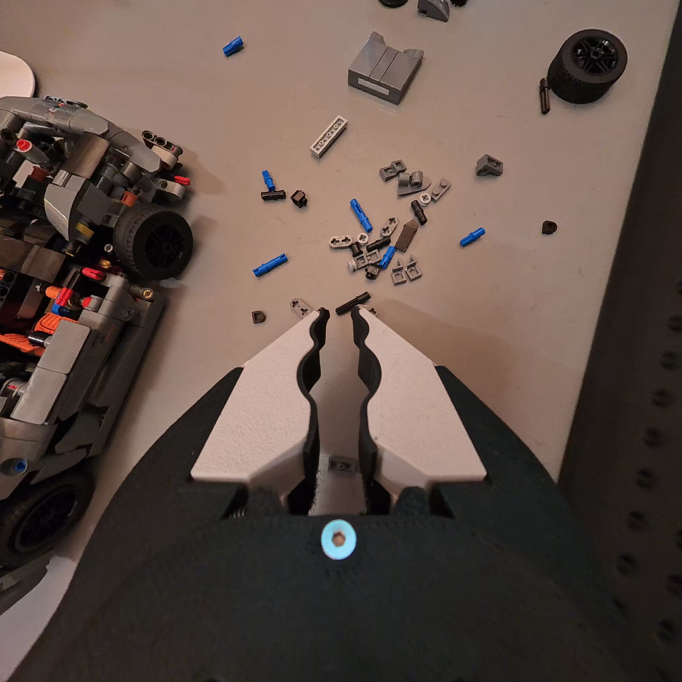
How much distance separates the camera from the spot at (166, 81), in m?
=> 0.212 m
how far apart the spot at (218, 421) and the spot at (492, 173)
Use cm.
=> 22.4 cm
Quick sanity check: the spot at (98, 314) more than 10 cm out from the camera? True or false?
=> true
